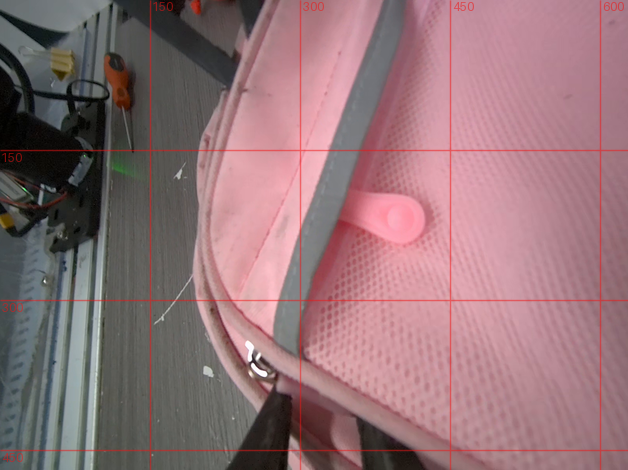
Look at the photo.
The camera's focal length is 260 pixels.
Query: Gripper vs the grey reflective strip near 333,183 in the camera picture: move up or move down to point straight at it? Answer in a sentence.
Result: Going by the hand-eye camera, the hand must shift toward the grey reflective strip near 333,183 up.
